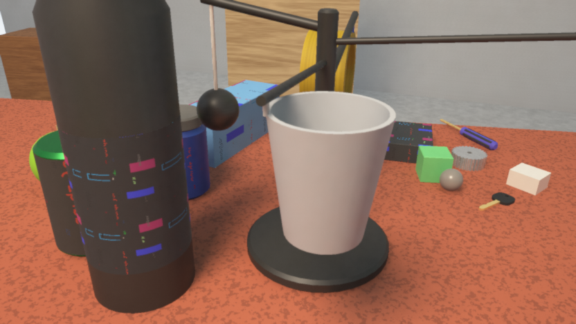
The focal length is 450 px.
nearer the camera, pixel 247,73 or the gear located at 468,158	gear located at 468,158
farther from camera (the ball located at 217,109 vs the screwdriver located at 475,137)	screwdriver
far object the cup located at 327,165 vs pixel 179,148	pixel 179,148
